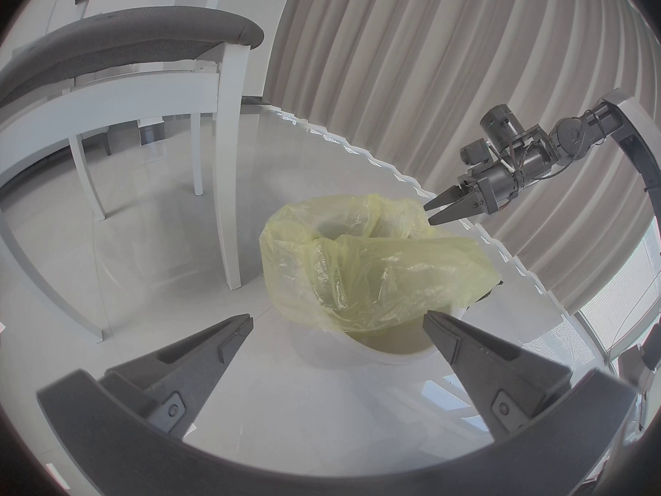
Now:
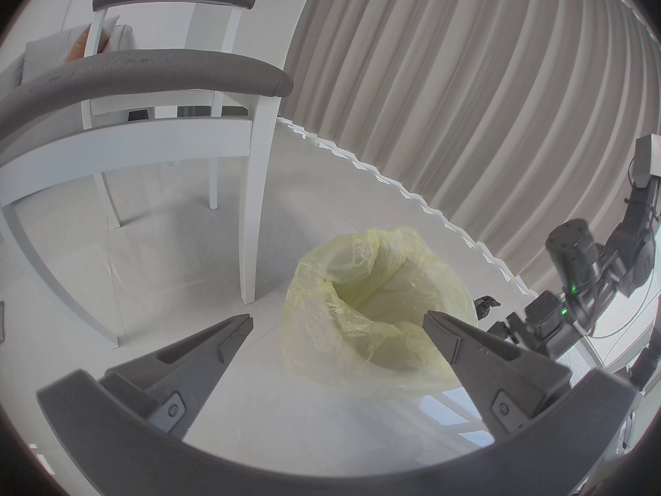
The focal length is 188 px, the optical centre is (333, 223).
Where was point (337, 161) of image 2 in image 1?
[329, 146]
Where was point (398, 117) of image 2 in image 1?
[389, 99]
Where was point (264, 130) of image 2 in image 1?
[232, 84]
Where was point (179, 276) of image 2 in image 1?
[162, 264]
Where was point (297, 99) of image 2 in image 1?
[285, 85]
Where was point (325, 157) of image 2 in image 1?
[316, 142]
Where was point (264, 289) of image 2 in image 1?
[250, 273]
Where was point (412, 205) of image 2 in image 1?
[406, 187]
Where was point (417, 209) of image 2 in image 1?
[411, 192]
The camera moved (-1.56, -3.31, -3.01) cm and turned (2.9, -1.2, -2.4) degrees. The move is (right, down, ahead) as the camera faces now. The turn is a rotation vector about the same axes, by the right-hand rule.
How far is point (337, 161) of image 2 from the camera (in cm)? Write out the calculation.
Same point in image 1: (329, 146)
Lens distortion: small
With the camera's turn undone = (329, 146) rotated by (-2.9, 1.2, 2.4) degrees = (336, 157)
Disparity in y = 157 − 161 = -4 px, too small to triangulate
Estimated depth ≈ 137.4 cm
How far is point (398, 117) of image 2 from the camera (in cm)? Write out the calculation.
Same point in image 1: (389, 99)
Lens distortion: too large to triangulate
Estimated depth ≈ 120.5 cm
